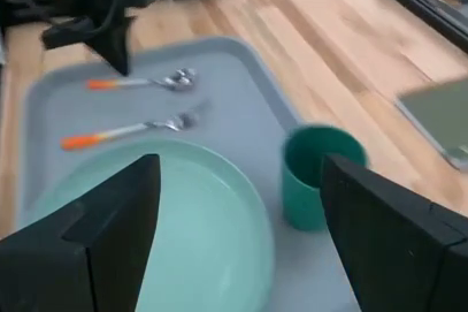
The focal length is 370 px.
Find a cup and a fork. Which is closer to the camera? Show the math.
Cup: at (315, 141), depth ~ 37.6 cm
Fork: at (185, 120), depth ~ 52.8 cm
Compare the depths: 37.6 < 52.8
Answer: cup
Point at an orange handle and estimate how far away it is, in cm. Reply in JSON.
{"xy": [73, 143], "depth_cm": 50.4}
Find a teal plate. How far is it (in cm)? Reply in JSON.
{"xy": [208, 275], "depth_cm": 37.3}
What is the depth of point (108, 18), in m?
0.449
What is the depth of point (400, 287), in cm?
6.8
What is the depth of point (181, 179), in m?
0.447
